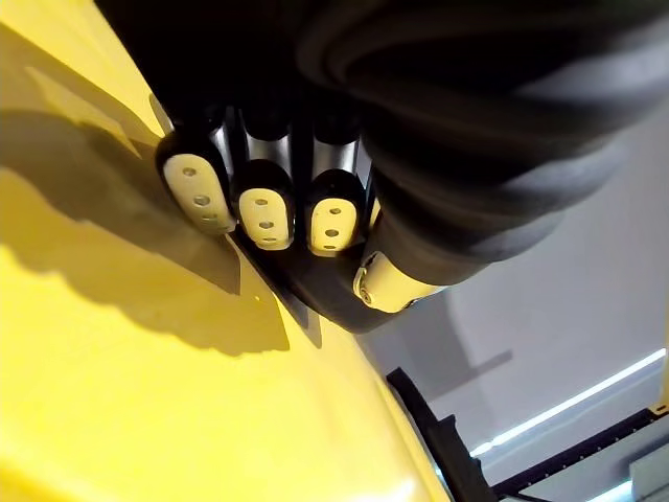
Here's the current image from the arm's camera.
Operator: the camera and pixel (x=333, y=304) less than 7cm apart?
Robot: No
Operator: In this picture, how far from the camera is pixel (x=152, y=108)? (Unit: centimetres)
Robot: 15.7cm
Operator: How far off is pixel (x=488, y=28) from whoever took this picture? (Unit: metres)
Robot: 0.044m
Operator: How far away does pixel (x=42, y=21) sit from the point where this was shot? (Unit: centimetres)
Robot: 10.2cm
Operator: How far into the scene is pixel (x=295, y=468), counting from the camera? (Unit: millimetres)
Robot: 93mm
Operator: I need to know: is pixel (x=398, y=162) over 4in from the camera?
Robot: No
